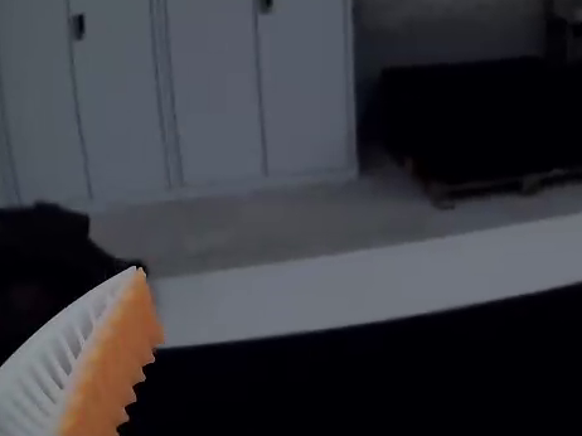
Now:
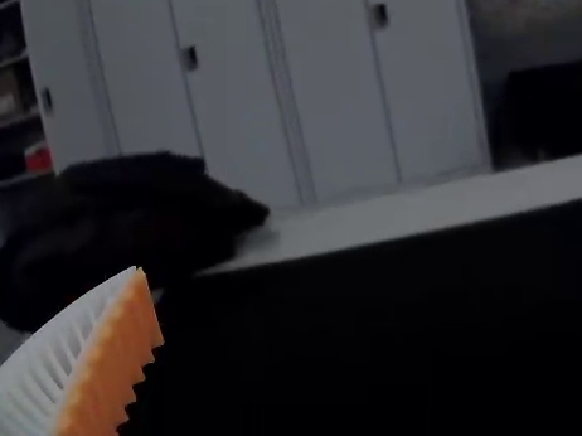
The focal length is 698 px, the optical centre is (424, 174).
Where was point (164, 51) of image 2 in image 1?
[54, 16]
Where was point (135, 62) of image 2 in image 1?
[26, 25]
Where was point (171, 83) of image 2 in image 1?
[57, 49]
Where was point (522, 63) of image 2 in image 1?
[399, 56]
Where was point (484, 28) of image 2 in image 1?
[366, 18]
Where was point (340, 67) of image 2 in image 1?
[220, 48]
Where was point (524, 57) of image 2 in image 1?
[402, 50]
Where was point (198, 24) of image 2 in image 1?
out of view
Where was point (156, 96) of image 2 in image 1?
[42, 61]
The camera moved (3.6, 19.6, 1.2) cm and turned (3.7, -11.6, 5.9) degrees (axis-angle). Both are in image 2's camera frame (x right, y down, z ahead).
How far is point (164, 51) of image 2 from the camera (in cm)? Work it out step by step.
Same point in image 1: (54, 16)
Lens distortion: too large to triangulate
Estimated depth ≈ 320.1 cm
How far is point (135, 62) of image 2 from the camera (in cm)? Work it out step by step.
Same point in image 1: (26, 25)
Lens distortion: too large to triangulate
Estimated depth ≈ 318.7 cm
